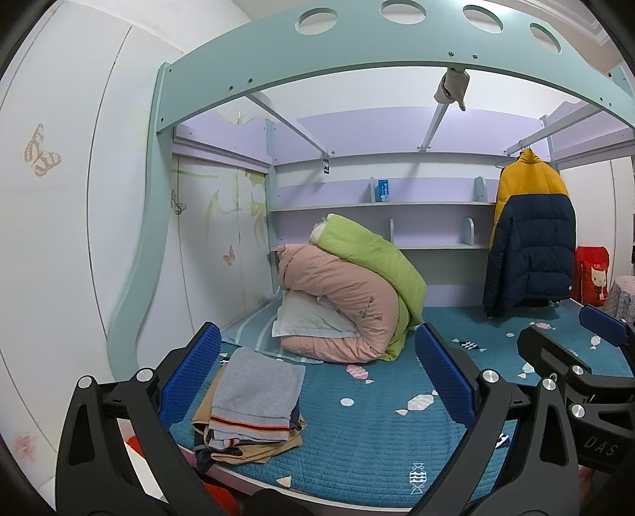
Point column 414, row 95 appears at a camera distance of 110.6 cm.
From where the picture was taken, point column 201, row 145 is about 82.1 cm away.
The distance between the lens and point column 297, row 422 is 45.7 cm.
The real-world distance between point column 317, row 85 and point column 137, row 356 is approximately 165.7 cm.
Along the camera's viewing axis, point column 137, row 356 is 56.7 cm out.
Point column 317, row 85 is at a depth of 126.5 cm.
